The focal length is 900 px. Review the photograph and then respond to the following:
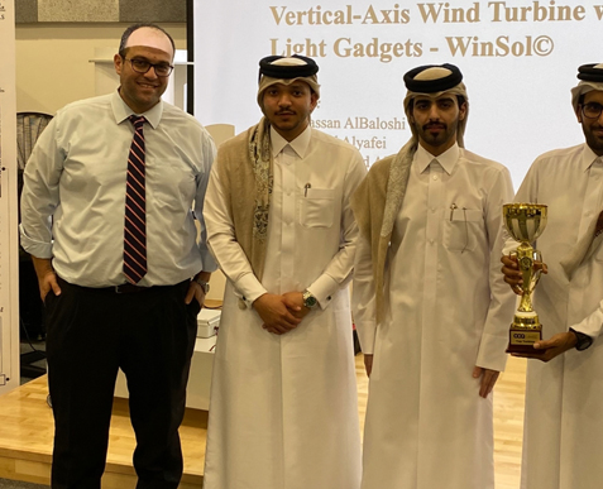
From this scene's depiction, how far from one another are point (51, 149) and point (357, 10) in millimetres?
2496

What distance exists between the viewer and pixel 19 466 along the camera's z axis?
12.6 feet

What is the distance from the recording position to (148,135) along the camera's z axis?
3030mm

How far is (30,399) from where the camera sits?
448 centimetres

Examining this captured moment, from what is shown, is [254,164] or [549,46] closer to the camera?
[254,164]

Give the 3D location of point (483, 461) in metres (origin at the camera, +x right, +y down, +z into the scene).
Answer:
(0.54, 0.65, 2.66)

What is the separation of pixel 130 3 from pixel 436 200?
433 cm

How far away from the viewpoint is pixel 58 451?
122 inches

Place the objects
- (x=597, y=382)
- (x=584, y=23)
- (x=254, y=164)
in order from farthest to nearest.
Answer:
(x=584, y=23)
(x=254, y=164)
(x=597, y=382)

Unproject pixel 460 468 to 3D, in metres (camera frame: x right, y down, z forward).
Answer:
(0.47, 0.66, 2.65)

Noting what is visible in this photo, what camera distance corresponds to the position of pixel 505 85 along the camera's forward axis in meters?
4.69

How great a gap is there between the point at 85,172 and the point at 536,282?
148 cm

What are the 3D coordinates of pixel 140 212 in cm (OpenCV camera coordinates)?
(-51, -10, 296)

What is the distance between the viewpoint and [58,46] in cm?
669

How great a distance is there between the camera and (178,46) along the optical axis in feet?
21.0

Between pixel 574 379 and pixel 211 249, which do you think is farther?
pixel 211 249

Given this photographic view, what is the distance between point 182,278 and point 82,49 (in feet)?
13.3

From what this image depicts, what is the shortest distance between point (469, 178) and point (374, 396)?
720 mm

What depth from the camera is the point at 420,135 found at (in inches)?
103

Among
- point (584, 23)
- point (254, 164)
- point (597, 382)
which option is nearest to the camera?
point (597, 382)

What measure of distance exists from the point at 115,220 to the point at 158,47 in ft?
1.88

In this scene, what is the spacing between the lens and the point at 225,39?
555cm
